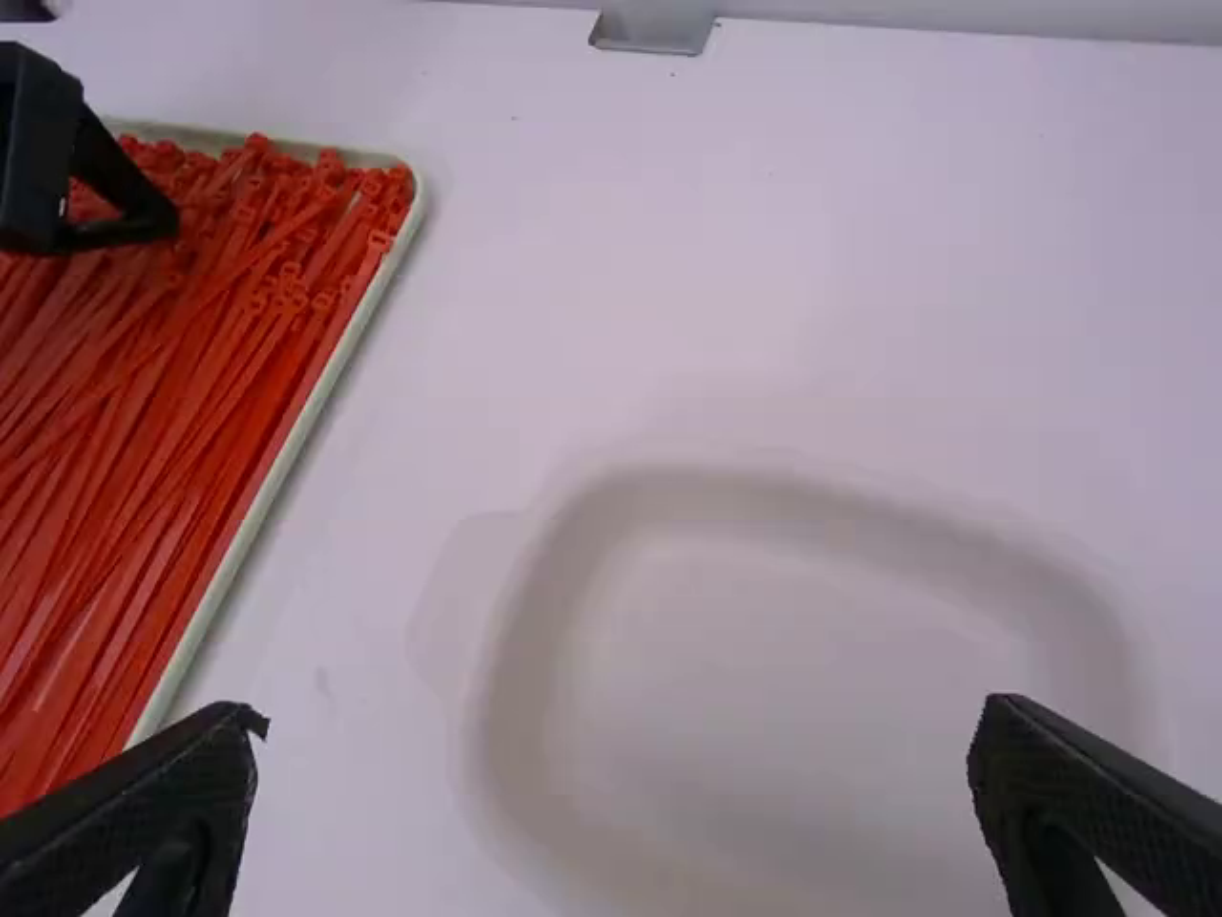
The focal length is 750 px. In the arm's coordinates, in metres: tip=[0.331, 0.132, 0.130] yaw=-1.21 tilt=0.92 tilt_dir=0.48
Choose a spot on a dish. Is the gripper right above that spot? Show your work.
Dish: pixel (802, 669)
Spot straight below the gripper: (702, 796)
Offset right in the image ≈ 0.035 m
Offset up in the image ≈ 0.039 m
Image right, in the arm's axes = (cos(yaw), sin(yaw)) = (cos(-1.21), sin(-1.21)) = (0.353, -0.936)
Image up, in the arm's axes = (-sin(yaw), cos(yaw)) = (0.936, 0.353)
Move = offset right × image right + offset up × image up = 0.035 × (0.353, -0.936) + 0.039 × (0.936, 0.353) = (0.049, -0.019) m
Goal = tip + move = (0.331, 0.132) + (0.049, -0.019) = (0.380, 0.113) m
Length of the move = √(0.049² + (-0.019)²) = 0.053 m
Lined up (within 0.02 m)? 0.053 ≥ 0.02, so no
